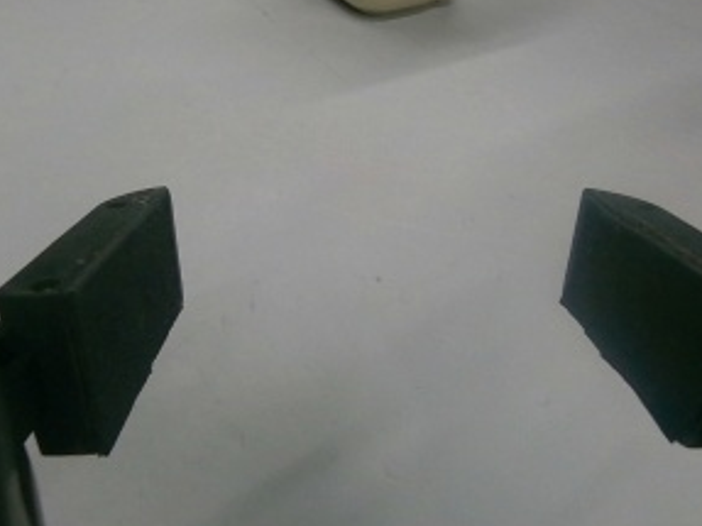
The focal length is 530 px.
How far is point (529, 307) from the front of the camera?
0.178 meters

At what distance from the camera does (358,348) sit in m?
0.159

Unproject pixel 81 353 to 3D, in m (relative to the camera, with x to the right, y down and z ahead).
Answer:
(-0.037, 0.012, 0.072)

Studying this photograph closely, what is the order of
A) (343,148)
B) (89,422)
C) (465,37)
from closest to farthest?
(89,422), (343,148), (465,37)

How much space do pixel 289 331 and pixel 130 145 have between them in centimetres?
10.3

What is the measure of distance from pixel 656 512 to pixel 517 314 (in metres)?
0.066

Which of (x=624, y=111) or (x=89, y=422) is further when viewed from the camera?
(x=624, y=111)

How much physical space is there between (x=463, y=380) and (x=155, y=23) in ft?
0.742

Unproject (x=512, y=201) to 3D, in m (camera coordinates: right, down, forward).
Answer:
(0.064, -0.024, 0.210)

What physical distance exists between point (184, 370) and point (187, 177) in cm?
7.9

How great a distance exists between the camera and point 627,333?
8.5cm

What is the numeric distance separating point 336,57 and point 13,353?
0.737 feet

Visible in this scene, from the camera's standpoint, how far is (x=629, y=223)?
3.15 inches

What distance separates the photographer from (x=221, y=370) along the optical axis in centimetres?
14.9

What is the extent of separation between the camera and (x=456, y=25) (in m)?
0.300

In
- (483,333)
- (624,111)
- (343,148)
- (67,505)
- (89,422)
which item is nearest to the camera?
(89,422)

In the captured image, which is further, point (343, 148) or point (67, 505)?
point (343, 148)

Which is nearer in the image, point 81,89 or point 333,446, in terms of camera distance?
point 333,446

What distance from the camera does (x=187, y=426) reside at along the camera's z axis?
0.453ft

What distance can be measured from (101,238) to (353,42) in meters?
0.223

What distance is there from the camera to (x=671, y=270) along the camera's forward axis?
0.073m

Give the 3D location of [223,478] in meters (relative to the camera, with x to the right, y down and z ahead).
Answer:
(-0.031, 0.053, 0.131)

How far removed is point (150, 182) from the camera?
0.191 m
